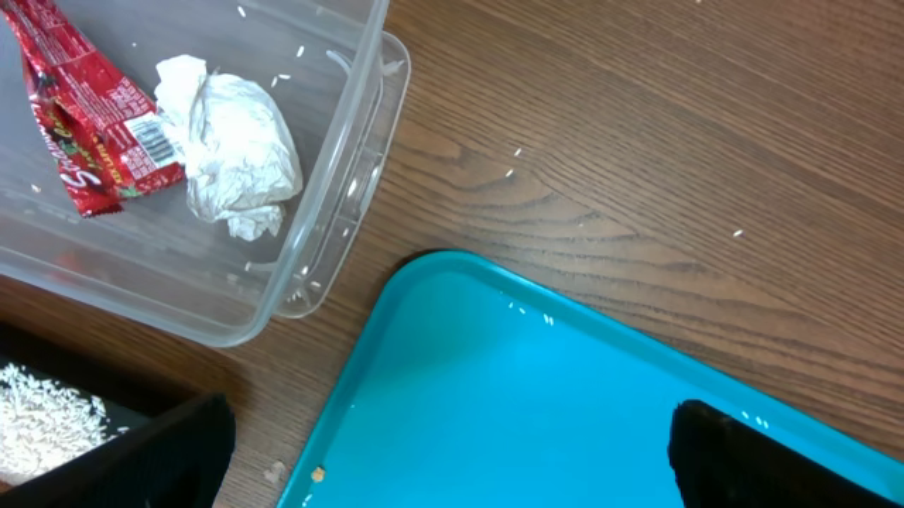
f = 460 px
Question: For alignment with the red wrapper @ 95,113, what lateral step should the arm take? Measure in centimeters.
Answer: 18.8 centimeters to the left

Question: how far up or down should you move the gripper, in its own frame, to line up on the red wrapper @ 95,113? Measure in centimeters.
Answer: 3.4 centimeters up

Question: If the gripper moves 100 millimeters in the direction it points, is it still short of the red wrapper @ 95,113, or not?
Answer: yes

